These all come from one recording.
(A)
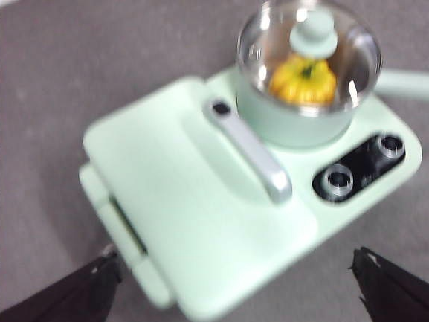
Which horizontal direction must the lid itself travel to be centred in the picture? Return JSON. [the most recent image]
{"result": "left"}
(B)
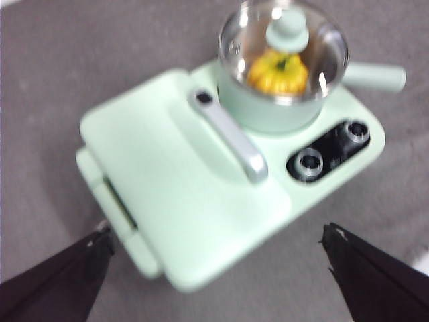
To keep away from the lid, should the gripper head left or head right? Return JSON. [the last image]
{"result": "left"}
